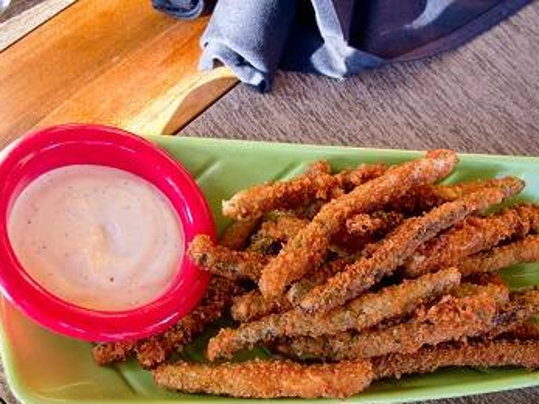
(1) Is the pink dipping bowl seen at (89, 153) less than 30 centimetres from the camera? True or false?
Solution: False
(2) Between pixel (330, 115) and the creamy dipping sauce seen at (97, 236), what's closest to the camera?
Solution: The creamy dipping sauce seen at (97, 236)
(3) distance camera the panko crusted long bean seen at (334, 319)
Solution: Roughly 40 centimetres
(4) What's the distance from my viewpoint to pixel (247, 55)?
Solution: Roughly 45 centimetres
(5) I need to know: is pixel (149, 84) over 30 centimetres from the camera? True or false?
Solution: True
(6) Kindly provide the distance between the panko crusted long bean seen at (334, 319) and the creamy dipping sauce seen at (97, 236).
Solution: Roughly 9 centimetres
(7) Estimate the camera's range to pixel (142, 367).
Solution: Roughly 41 centimetres
